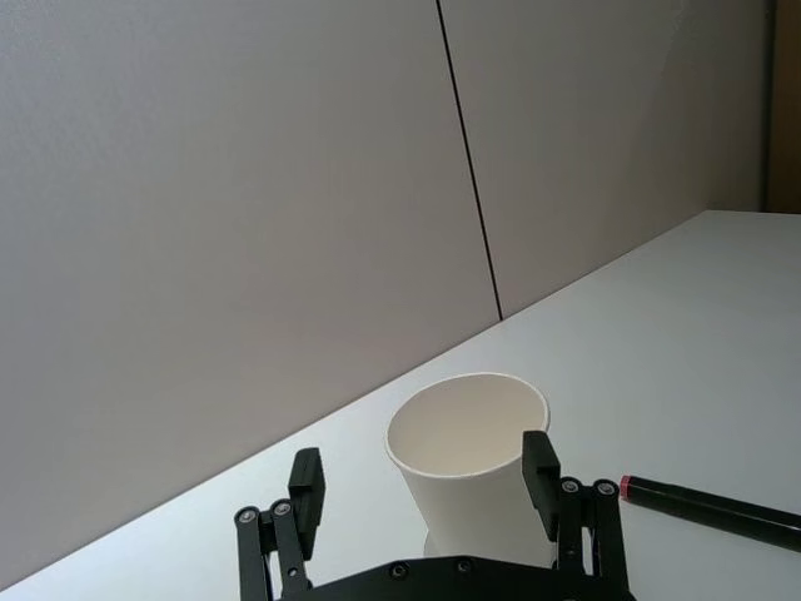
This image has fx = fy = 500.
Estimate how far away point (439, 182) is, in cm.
51.6
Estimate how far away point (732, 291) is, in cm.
54.8
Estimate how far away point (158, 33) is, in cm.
36.5
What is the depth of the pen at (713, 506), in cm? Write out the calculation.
True span ≈ 1.8 cm
Edges: (708, 525), (716, 496)
Span in the image = √((716 − 708)² + (525 − 496)²) = 30 px
Depth = focal length × true span / span in the image = 500 × 1.8 / 30 = 30.0 cm
